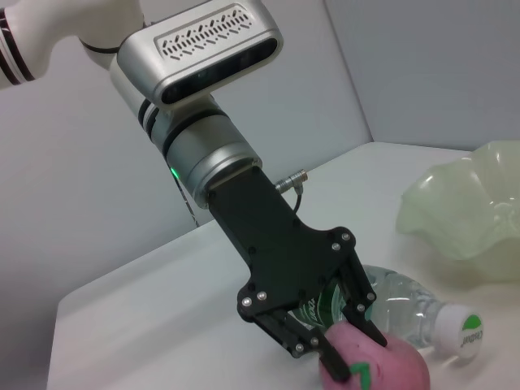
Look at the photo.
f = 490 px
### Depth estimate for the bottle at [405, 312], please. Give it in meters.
0.338 m

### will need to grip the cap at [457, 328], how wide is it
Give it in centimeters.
3.0 cm

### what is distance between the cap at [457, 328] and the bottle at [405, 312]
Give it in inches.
1.5 in

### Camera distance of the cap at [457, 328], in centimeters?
30.6 cm

